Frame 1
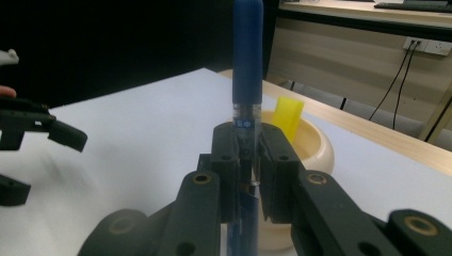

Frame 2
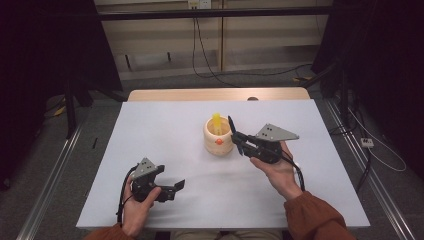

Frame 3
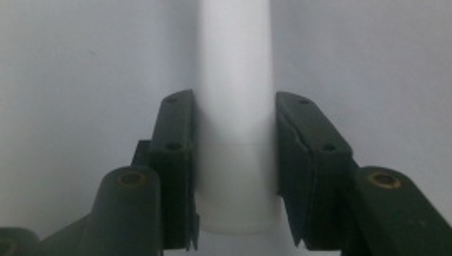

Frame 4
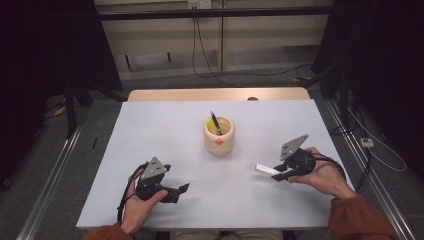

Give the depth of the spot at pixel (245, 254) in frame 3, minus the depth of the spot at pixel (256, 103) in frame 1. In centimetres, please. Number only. 3.8
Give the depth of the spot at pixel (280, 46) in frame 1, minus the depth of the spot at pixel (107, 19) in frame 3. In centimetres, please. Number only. 146.0
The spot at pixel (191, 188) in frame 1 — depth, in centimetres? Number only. 6.6
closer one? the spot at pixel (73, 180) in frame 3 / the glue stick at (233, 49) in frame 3 glue stick at (233, 49) in frame 3
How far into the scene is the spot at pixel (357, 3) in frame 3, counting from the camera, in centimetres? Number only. 14.6
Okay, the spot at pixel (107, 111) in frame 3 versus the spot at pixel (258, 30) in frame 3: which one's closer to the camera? spot at pixel (258, 30) in frame 3
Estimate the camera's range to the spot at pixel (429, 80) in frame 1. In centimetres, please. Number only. 112.6
